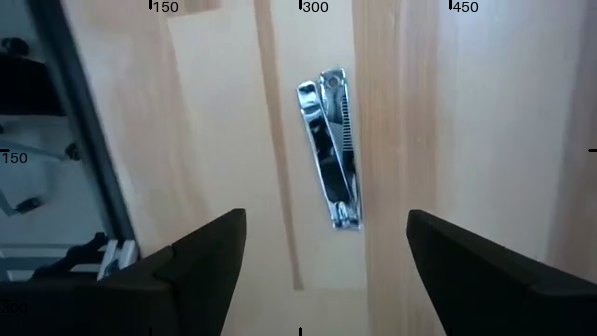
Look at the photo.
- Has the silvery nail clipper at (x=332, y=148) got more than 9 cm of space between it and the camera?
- Yes.
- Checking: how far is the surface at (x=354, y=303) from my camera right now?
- About 18.1 cm.
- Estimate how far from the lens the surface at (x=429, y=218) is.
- About 9.5 cm.
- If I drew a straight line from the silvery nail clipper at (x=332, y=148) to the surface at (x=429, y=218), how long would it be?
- About 6.7 cm.
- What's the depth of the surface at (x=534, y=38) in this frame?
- About 12.4 cm.
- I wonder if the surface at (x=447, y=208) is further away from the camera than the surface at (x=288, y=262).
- No.
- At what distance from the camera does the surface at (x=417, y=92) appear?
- About 13.8 cm.
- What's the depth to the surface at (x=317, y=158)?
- About 15.5 cm.
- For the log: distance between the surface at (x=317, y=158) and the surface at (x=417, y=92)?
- About 5.6 cm.
